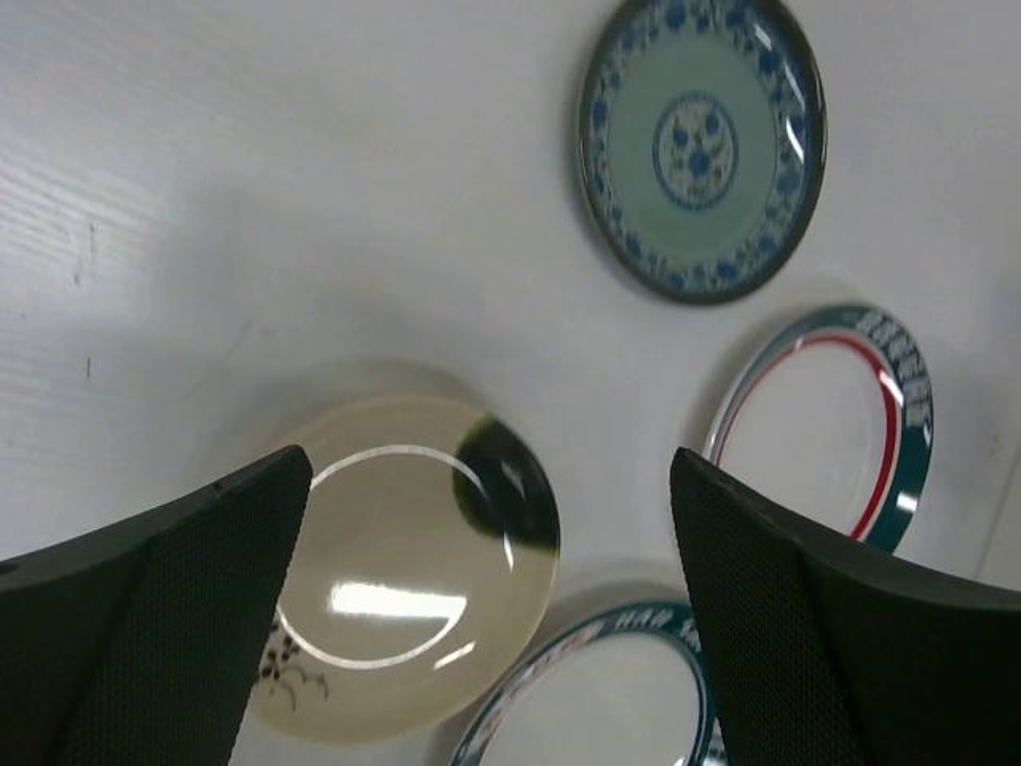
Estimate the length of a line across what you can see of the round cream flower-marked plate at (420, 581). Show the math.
Real span ≈ 14.9 cm
Edges: (389, 736), (437, 398)
Apparent span = √((437 - 389)² + (736 - 398)²) = 341 px
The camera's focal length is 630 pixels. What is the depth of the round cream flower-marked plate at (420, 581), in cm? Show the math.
Depth = focal length · real span / apparent span = 630 · 14.9 / 341 = 27.5 cm
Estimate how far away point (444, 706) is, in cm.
27.7
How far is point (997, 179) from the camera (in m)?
0.416
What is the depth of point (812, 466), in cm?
37.6
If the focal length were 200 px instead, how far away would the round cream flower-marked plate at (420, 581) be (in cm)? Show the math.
Depth = focal length · real span / apparent span = 200 · 14.9 / 341 = 8.7 cm
